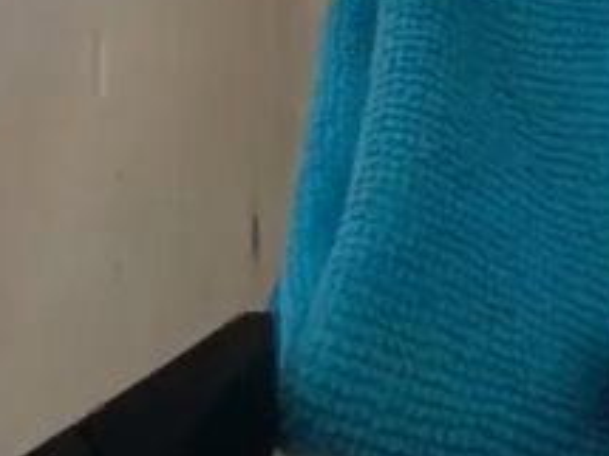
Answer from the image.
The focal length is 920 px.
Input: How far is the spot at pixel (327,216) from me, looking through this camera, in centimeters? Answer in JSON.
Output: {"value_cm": 11.5}
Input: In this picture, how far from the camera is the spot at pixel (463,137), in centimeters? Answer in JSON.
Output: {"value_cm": 11.2}
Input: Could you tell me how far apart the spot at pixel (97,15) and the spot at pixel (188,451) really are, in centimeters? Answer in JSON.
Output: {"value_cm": 14.0}
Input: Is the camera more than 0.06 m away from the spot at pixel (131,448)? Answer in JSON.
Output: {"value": true}
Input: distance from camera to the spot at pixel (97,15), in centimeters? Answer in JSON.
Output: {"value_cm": 19.3}
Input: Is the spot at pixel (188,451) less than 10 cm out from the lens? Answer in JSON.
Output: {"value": true}
